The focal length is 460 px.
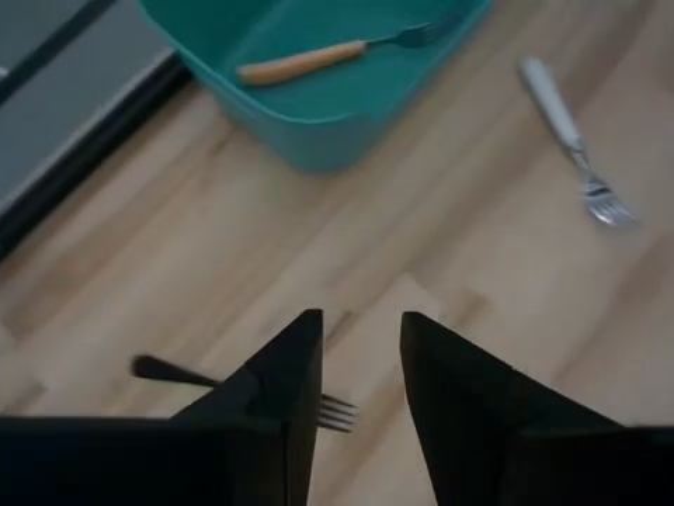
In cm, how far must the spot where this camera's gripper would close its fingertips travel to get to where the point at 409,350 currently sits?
1.5

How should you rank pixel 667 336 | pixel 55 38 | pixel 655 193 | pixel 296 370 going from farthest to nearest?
1. pixel 55 38
2. pixel 655 193
3. pixel 667 336
4. pixel 296 370

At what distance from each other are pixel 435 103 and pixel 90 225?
308mm

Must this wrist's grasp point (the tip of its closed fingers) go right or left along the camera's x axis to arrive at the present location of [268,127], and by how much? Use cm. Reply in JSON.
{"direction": "left", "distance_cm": 5.3}

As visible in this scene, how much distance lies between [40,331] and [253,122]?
0.773 feet

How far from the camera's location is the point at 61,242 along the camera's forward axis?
37.0 centimetres

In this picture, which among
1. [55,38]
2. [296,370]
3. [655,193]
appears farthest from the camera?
[55,38]

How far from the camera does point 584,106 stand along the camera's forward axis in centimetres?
38.6

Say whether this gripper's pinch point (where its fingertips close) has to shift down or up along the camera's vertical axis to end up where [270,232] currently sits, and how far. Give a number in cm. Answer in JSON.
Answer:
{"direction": "up", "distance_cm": 3.7}

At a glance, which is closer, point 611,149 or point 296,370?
point 296,370

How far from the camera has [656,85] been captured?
389 mm

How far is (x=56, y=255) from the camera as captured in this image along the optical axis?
367mm

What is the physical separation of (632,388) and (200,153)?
384 mm

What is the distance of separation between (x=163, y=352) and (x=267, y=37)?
28.2 cm

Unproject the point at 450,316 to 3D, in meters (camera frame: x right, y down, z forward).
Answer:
(0.086, 0.049, 0.349)

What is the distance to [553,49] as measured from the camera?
39.9 centimetres

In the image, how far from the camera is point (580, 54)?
15.65 inches

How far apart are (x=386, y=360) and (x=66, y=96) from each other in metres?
1.44

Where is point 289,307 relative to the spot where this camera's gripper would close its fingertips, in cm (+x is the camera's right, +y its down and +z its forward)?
(-4.5, 2.2, 24.4)

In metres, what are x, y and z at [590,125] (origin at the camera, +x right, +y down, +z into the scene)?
(0.212, -0.106, 0.382)

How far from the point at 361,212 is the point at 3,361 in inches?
12.05

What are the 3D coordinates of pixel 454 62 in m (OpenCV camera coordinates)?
(0.102, -0.166, 0.399)

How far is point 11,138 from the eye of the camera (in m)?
1.33

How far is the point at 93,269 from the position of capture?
0.36 meters

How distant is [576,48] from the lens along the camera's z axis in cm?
39.9

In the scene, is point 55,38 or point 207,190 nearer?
point 207,190

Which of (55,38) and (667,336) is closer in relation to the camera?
(667,336)
